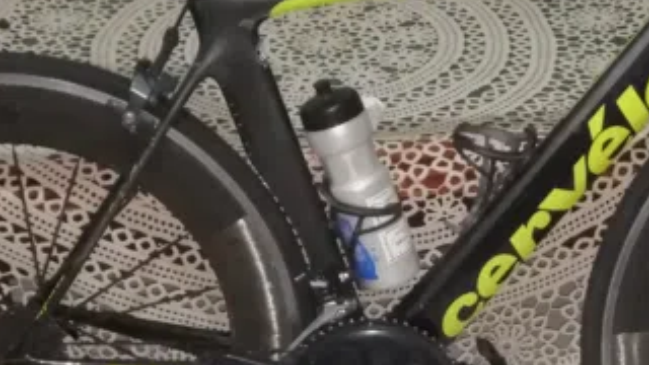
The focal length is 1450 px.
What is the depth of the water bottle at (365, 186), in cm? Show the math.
Edges: (331, 80), (383, 293)
Real span ≈ 24.8 cm
Span in pixels = √((383 − 331)² + (293 − 80)²) = 219 px
Distance from the camera = focal length × real span ÷ span in pixels = 1450 × 24.8 ÷ 219 = 164.2 cm
